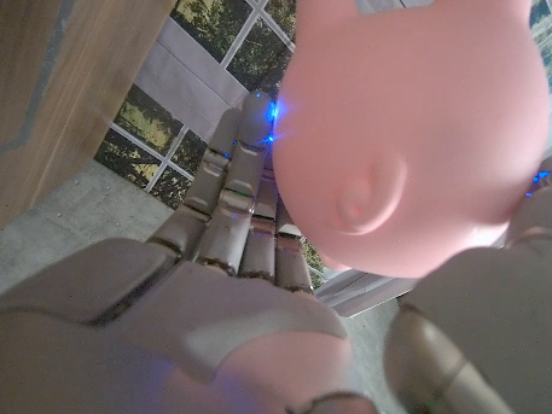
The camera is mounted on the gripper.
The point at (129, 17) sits 376 mm from the camera.
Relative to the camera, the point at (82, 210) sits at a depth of 583 mm.
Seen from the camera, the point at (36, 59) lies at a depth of 281 mm.
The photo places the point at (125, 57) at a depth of 443 mm.
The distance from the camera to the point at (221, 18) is 483 mm.
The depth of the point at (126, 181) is 688 mm.
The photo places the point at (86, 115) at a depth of 464 mm.
